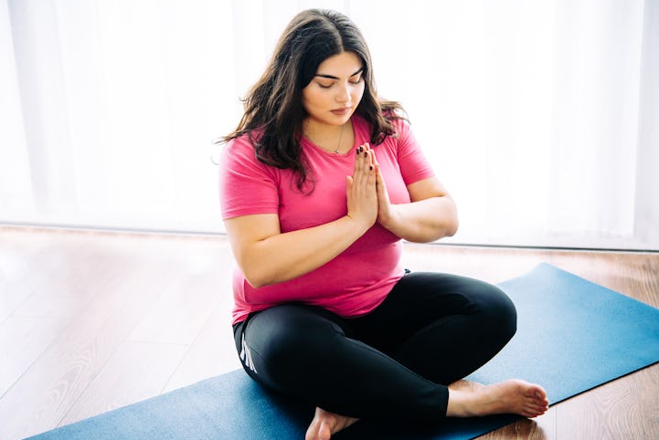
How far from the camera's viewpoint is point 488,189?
2.86m

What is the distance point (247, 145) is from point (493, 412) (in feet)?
2.99

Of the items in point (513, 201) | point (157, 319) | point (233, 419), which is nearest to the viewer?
point (233, 419)

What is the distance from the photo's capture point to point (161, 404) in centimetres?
191

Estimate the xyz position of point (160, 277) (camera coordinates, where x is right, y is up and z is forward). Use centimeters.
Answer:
(-66, -23, 275)

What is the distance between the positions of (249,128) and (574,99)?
1.45 meters

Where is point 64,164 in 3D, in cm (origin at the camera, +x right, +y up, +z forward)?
(-121, 25, 324)

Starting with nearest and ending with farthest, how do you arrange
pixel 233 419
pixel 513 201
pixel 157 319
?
pixel 233 419, pixel 157 319, pixel 513 201

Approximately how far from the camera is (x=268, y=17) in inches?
112

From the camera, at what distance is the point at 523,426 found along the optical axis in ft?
5.79

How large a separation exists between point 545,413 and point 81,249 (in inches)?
81.9

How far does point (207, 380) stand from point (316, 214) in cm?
62

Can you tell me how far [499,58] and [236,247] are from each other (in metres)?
1.47

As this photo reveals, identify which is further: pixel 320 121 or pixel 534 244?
pixel 534 244

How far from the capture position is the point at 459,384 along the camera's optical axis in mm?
1884

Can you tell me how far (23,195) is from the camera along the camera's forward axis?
11.0 feet

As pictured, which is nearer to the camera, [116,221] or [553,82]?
[553,82]

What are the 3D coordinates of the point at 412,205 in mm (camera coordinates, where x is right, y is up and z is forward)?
(220, 38, 1876)

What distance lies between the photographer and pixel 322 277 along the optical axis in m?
1.83

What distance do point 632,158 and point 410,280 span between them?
129cm

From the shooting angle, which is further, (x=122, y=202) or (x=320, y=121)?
(x=122, y=202)

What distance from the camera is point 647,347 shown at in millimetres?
2097

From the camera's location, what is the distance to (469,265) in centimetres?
279
